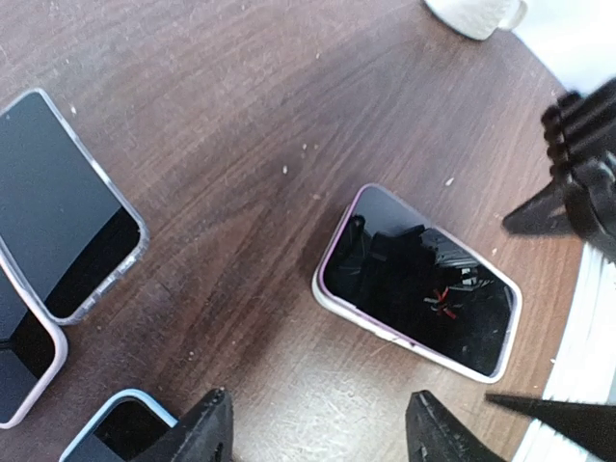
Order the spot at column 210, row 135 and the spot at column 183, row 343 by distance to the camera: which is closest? The spot at column 183, row 343.
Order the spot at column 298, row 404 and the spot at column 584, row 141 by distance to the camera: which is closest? The spot at column 584, row 141.
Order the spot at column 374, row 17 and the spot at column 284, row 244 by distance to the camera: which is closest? The spot at column 284, row 244.
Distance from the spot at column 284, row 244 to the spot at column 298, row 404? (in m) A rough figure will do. 0.09 metres.
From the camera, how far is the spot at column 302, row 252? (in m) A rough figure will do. 0.18 metres.
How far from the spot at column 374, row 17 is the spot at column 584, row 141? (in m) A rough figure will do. 0.24 metres.
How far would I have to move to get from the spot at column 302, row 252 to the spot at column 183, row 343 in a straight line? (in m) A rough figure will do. 0.08 metres.
